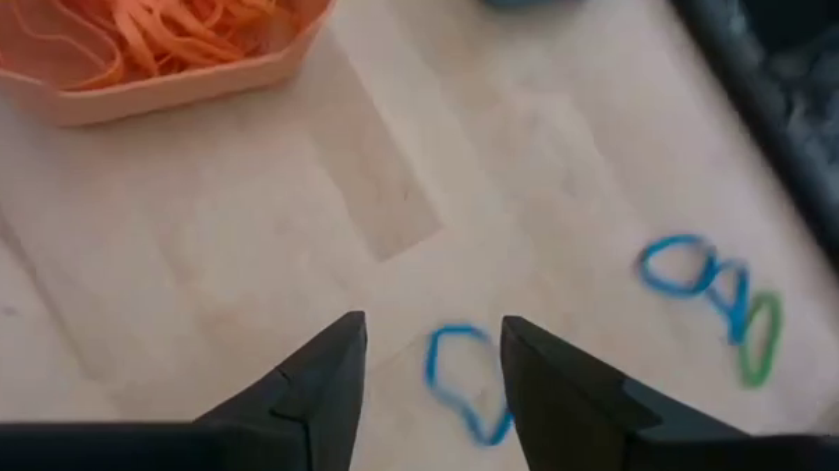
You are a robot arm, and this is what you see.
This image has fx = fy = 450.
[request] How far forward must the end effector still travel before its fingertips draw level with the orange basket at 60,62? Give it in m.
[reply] 0.13 m
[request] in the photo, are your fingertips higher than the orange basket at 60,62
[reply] no
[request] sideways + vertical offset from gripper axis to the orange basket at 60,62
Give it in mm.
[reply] left: 168 mm, up: 66 mm
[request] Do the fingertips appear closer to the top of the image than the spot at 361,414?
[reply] yes
